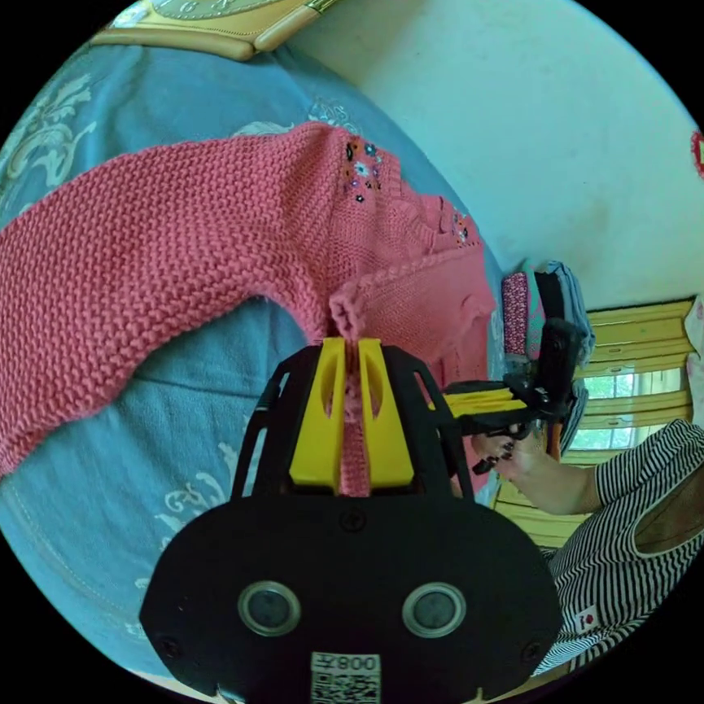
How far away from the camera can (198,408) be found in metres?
0.162

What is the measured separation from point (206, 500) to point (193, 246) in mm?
215

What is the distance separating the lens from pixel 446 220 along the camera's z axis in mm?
491

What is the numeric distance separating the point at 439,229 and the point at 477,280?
0.617 feet

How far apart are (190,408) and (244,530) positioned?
0.157 meters

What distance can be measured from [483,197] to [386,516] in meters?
0.993

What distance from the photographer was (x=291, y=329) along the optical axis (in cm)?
22.8

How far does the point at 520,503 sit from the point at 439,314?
2.667 m

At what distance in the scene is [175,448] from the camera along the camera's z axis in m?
0.144

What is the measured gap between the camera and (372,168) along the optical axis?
300 millimetres

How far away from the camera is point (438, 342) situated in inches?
14.65

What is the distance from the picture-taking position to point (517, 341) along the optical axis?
937 millimetres

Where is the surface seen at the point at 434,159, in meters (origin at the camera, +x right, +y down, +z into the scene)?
(0.261, -0.606, 0.536)

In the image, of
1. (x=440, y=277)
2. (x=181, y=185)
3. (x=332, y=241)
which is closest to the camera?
(x=181, y=185)

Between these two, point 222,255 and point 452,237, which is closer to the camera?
point 222,255

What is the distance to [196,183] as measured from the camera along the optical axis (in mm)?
139

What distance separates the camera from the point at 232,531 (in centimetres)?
4.2

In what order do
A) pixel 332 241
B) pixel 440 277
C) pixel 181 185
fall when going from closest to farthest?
pixel 181 185
pixel 332 241
pixel 440 277

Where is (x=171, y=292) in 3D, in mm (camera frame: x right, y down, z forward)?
(-125, -41, 125)

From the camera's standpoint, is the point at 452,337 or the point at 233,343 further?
the point at 452,337

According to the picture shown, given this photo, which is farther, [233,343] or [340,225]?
[340,225]

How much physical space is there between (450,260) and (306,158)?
34.6 cm

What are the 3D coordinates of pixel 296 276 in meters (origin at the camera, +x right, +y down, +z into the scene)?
(-0.048, -0.065, 0.187)
